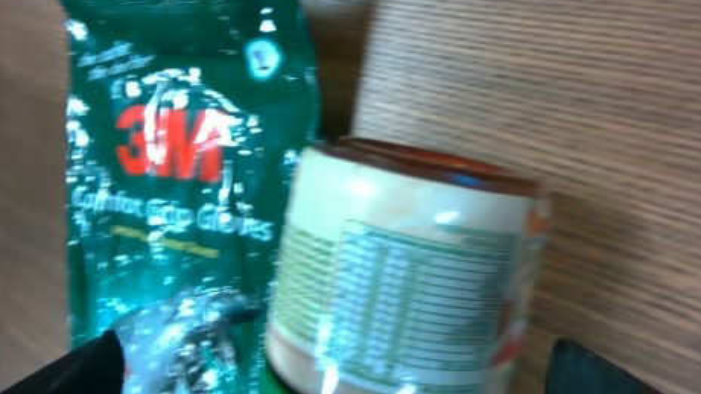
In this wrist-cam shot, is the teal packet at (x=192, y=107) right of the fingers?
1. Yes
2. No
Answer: 2
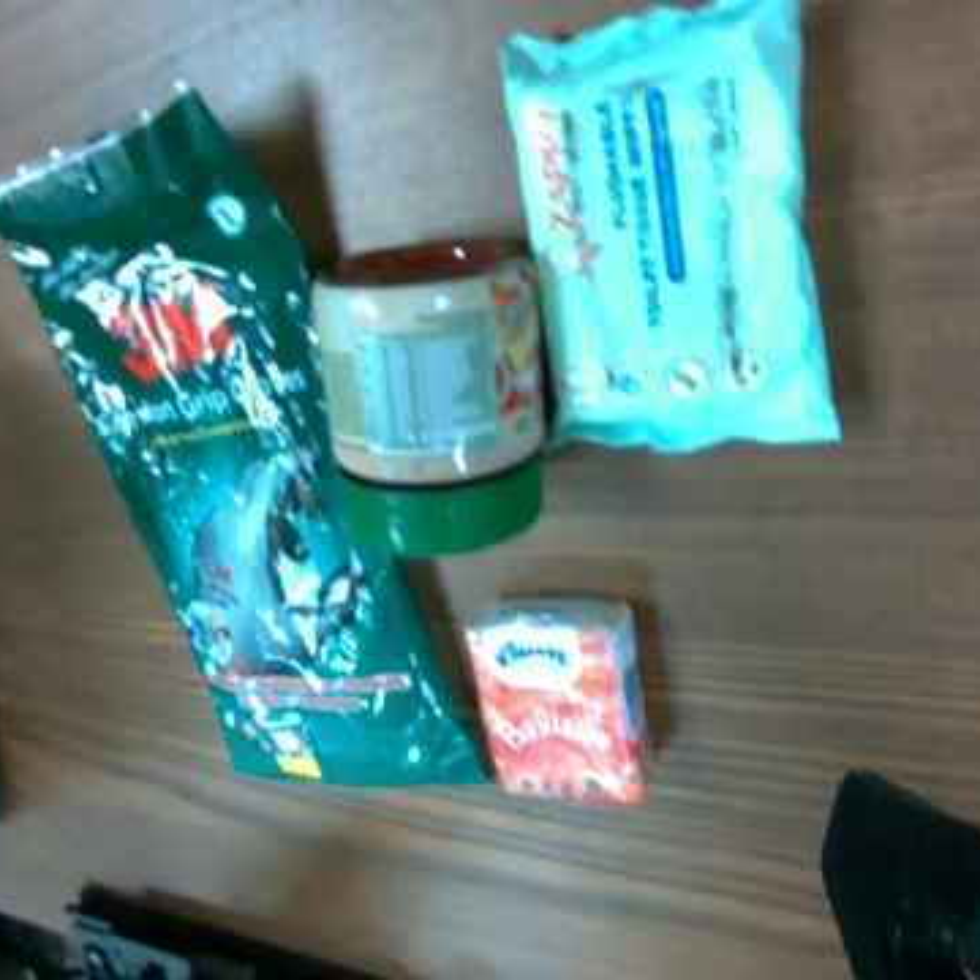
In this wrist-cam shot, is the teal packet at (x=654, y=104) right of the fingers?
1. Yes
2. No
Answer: 1
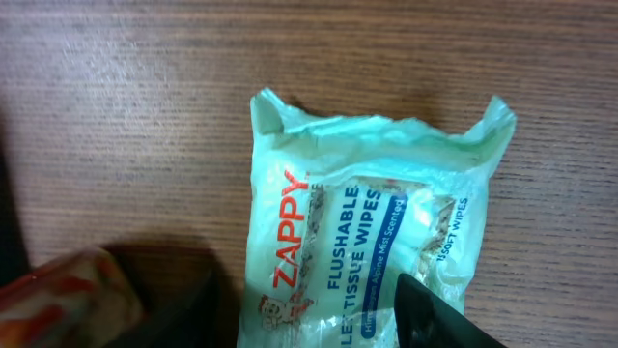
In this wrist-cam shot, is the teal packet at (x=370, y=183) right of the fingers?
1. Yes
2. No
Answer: 1
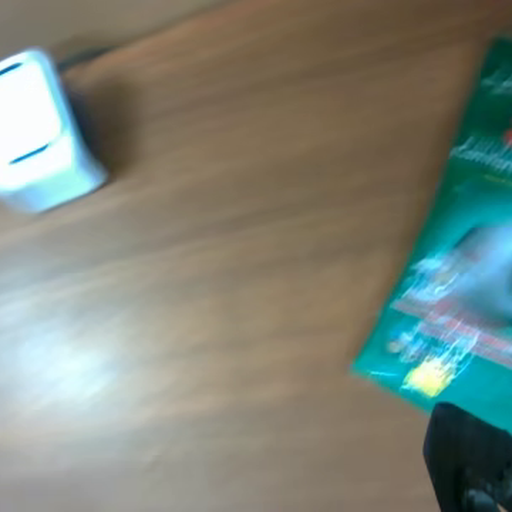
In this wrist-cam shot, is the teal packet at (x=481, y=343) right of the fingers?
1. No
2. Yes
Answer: 2
